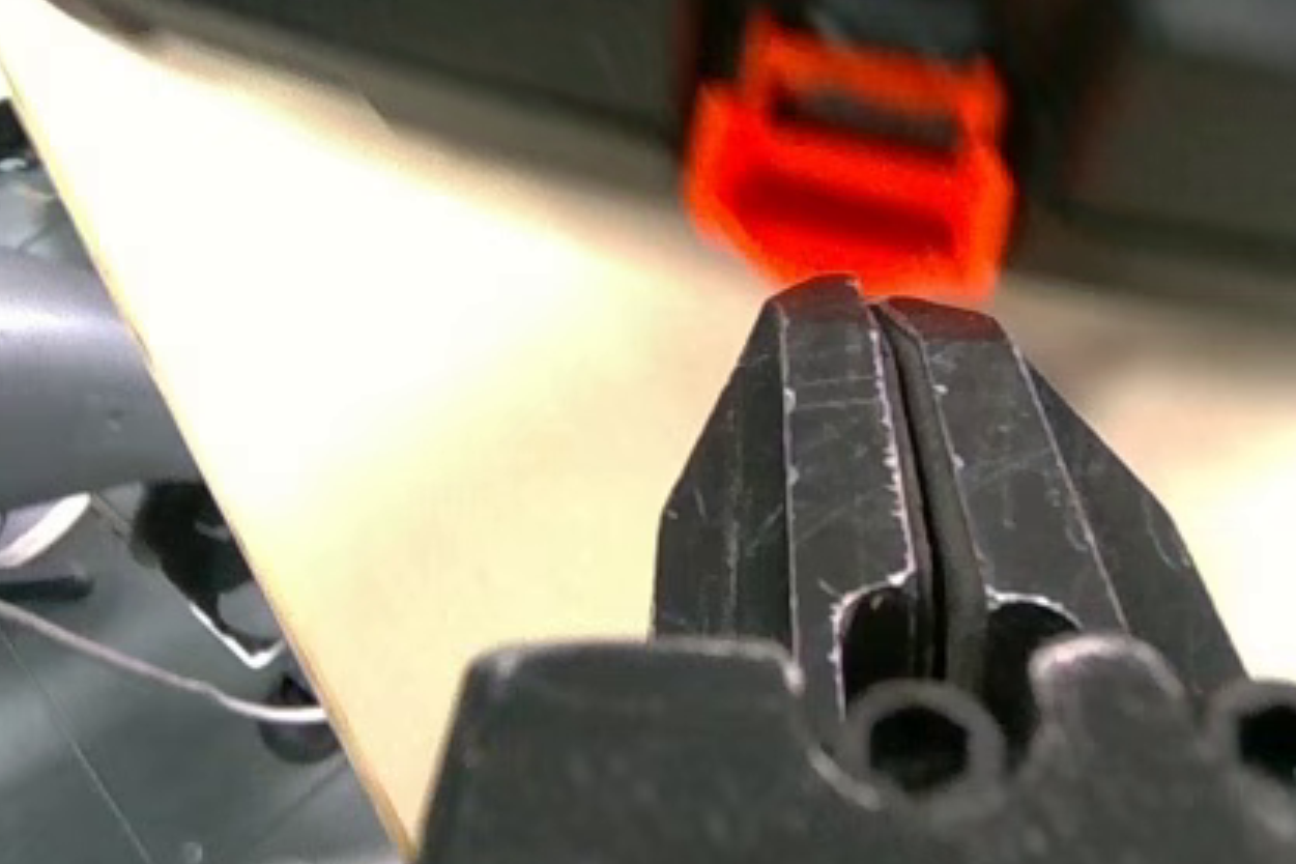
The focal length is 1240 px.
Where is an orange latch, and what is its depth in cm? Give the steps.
Pixel: (846, 156)
Opposite edges: (695, 133), (1014, 198)
Size in pixels = √((1014 − 695)² + (198 − 133)²) = 326 px
True size ≈ 2.9 cm
Distance from the camera = focal length × true size ÷ size in pixels = 1240 × 2.9 ÷ 326 = 11.0 cm
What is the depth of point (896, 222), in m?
0.112
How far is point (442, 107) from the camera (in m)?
0.131
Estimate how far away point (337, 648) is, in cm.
13.6
